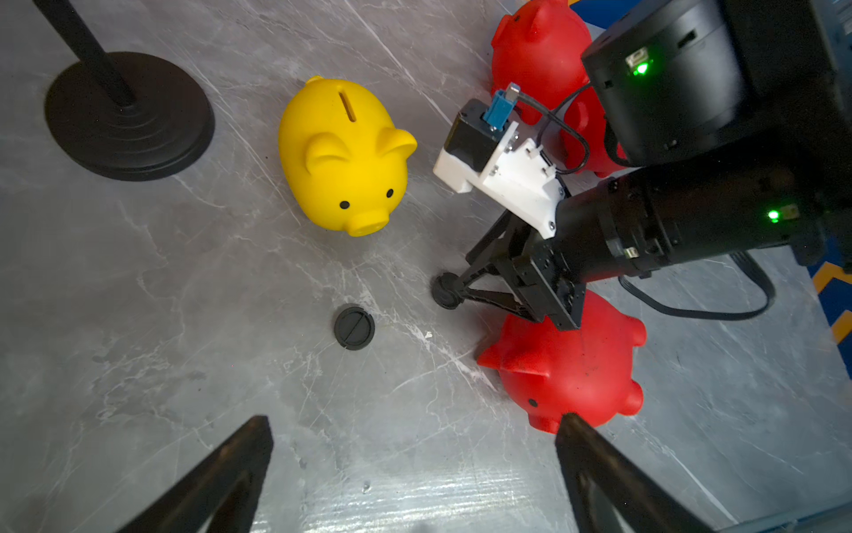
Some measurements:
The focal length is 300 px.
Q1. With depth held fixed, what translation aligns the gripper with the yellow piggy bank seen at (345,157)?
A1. Left: 4.8 cm, up: 5.6 cm

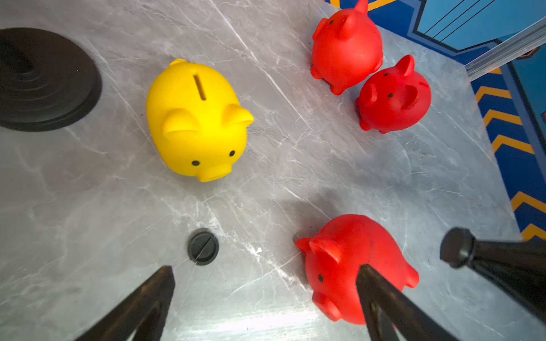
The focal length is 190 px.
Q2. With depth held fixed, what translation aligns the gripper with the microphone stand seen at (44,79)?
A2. Left: 23.8 cm, up: 7.5 cm

